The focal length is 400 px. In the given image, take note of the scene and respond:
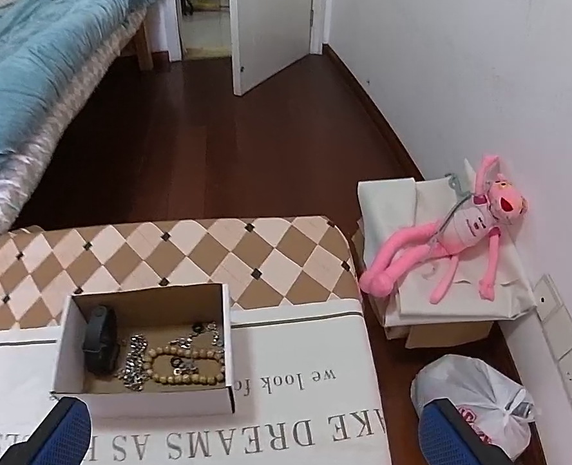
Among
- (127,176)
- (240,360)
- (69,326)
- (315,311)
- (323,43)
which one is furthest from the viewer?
(323,43)

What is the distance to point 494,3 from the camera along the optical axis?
29.88 inches

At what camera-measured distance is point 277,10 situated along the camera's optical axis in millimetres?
1833

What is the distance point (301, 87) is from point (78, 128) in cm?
112.5

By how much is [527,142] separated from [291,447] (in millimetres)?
793

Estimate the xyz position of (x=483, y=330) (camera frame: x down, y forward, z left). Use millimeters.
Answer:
(219, 852, -479)

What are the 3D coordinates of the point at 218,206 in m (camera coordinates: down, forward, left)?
(-0.088, 1.295, 0.221)

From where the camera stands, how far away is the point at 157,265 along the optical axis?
0.517 meters

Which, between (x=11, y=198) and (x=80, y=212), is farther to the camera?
(x=80, y=212)

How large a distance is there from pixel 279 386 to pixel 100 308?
21.6cm

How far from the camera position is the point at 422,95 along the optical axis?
1243 millimetres

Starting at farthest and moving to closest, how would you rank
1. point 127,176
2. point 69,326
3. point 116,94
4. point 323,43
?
point 323,43 > point 116,94 > point 127,176 > point 69,326

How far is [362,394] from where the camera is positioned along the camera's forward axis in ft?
1.325

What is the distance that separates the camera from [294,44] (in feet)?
6.989

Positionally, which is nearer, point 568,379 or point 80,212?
point 568,379

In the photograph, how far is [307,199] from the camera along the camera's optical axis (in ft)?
4.397

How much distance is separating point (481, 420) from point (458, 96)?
0.842m

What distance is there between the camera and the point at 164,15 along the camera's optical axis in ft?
6.571

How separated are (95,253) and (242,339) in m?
0.258

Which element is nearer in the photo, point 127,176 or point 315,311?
point 315,311

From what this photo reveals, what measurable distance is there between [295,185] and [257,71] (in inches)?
33.50

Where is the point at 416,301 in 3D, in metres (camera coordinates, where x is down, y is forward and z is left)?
(0.137, 0.795, -0.275)

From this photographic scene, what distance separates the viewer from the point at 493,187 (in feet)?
2.640
